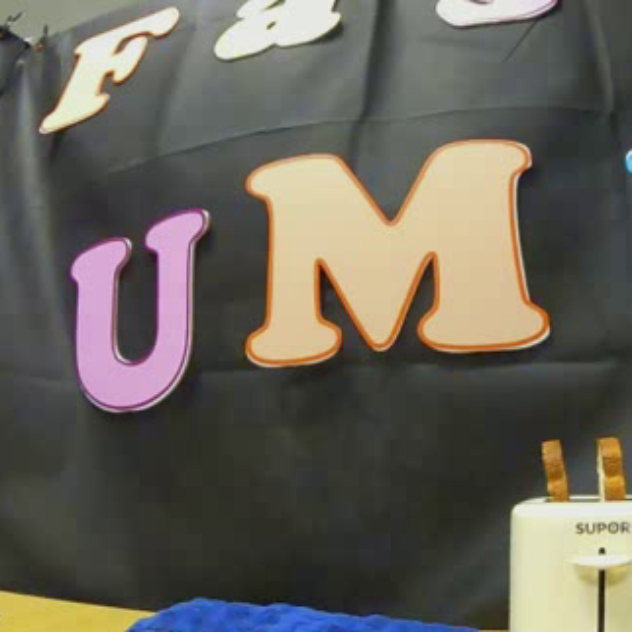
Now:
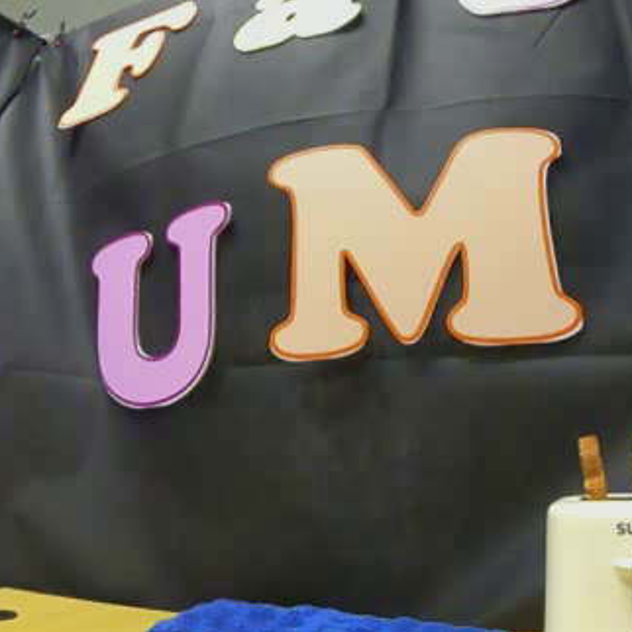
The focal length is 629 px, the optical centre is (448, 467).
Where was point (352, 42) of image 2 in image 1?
[331, 51]
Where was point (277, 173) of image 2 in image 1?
[254, 181]
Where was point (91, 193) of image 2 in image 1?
[71, 198]
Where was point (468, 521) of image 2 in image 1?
[436, 522]
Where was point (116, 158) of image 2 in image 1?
[96, 163]
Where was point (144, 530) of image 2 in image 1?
[121, 531]
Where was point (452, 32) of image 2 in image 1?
[429, 42]
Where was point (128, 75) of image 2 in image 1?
[110, 81]
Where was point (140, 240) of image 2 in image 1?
[119, 246]
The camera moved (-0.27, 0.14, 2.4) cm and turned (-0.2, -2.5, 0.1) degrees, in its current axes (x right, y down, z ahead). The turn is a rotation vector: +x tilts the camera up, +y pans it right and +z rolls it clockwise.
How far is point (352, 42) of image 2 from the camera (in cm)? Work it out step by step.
Match in image 1: (331, 51)
Lens distortion: too large to triangulate
Estimated depth ≈ 75.6 cm
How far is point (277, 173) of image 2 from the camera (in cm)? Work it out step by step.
Match in image 1: (254, 181)
Lens distortion: too large to triangulate
Estimated depth ≈ 73.7 cm
